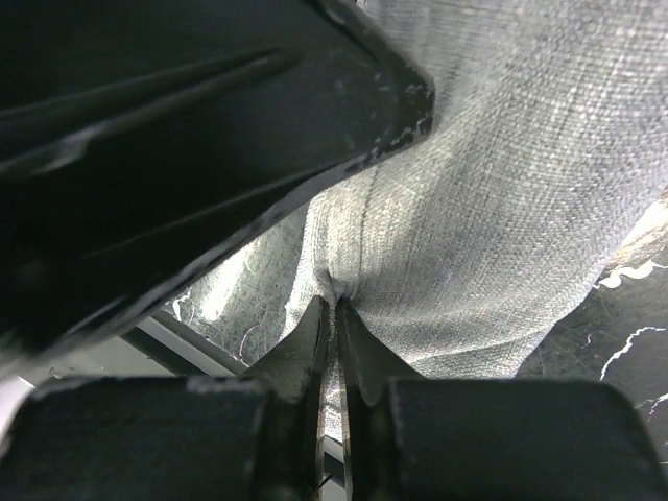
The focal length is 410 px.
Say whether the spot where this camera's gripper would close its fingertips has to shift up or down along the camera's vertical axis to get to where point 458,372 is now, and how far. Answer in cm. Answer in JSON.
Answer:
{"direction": "down", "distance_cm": 2.1}

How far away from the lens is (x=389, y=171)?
0.112 meters

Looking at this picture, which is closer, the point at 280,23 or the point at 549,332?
the point at 280,23

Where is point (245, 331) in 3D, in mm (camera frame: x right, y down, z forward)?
(-42, 35, 186)

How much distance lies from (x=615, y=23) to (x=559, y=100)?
0.054 ft

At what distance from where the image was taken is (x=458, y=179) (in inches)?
4.23

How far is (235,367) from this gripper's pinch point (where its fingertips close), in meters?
0.085

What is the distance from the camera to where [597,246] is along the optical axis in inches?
4.27

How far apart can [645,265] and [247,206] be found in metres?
0.112

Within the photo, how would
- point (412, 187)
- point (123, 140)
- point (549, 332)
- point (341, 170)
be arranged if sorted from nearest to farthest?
point (123, 140), point (341, 170), point (412, 187), point (549, 332)

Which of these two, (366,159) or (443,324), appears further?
(443,324)

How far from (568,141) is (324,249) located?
73mm

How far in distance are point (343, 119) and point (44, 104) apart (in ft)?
0.130

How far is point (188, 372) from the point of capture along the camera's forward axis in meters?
0.224

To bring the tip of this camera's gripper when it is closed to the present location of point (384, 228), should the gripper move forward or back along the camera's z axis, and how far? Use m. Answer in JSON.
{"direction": "back", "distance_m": 0.029}

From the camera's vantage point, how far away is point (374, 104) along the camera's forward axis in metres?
0.067

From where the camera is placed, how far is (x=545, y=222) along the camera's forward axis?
0.344ft

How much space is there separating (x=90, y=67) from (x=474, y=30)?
0.264 feet

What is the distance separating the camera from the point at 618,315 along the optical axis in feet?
0.402

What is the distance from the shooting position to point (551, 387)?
3.3 cm

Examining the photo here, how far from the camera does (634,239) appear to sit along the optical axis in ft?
0.361

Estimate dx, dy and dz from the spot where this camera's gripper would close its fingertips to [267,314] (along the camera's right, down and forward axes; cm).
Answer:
(-2.8, 0.6, 2.6)

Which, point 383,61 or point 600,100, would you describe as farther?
point 600,100

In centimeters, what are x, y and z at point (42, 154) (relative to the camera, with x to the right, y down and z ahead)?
(-3.3, -1.1, 4.5)

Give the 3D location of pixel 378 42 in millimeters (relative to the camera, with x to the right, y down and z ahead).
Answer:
(6, -32, 62)

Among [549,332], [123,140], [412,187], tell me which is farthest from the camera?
[549,332]

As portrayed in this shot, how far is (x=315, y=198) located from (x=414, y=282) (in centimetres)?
4.0
